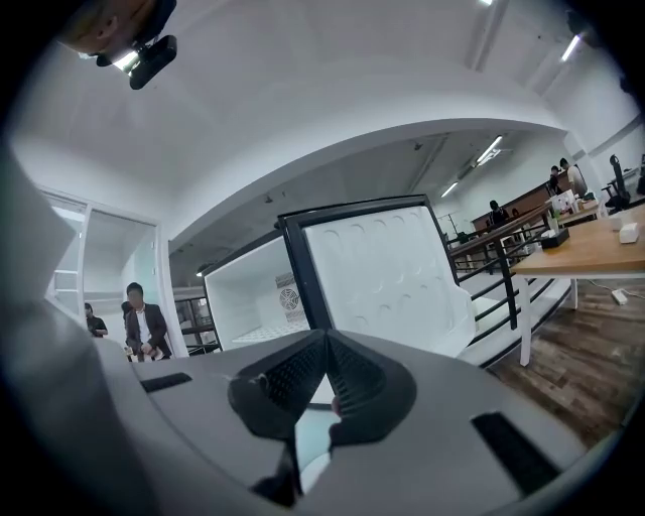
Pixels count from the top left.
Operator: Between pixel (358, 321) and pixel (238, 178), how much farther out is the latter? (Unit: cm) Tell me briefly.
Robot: Roughly 103.9 centimetres.
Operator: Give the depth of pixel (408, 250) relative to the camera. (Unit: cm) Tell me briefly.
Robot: Looks like 30.9 centimetres.
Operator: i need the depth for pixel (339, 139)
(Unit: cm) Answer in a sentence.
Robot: It's about 107.9 centimetres away.
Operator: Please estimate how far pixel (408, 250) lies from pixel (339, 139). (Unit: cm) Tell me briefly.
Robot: ~122.5 centimetres
